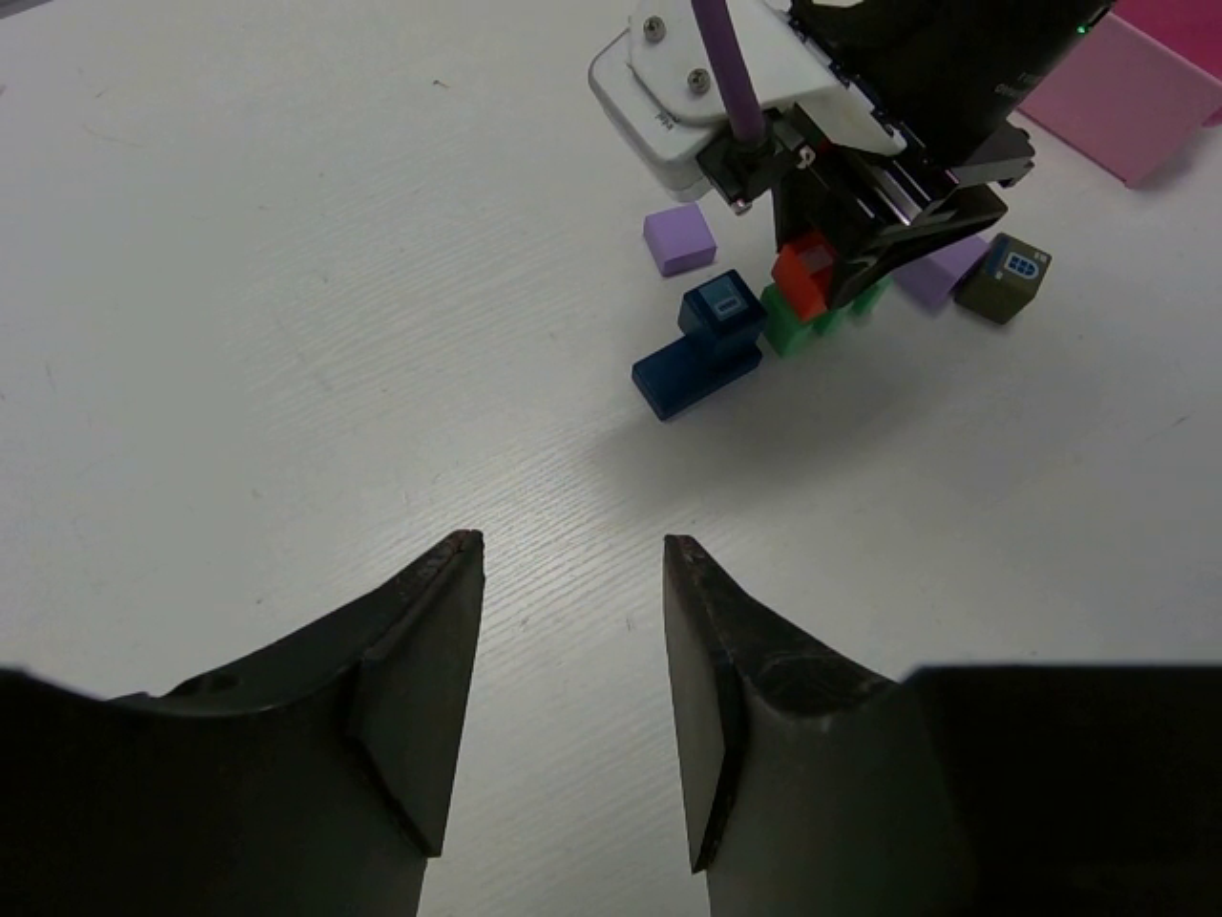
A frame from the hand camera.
Is the cube seen at (x=1012, y=272) broader than 0.7 inches? Reply YES or NO.
YES
Quick check: is the purple block seen at (x=680, y=239) less than 2 inches wide? Reply YES or NO.
YES
From the viewpoint of the camera, is the purple block seen at (x=680, y=239) to the right or left of the cube seen at (x=1012, y=272)?
left
The green block seen at (x=787, y=333) stays where it is. Does the cube seen at (x=1012, y=272) need to be moved left or right to reach it?
left
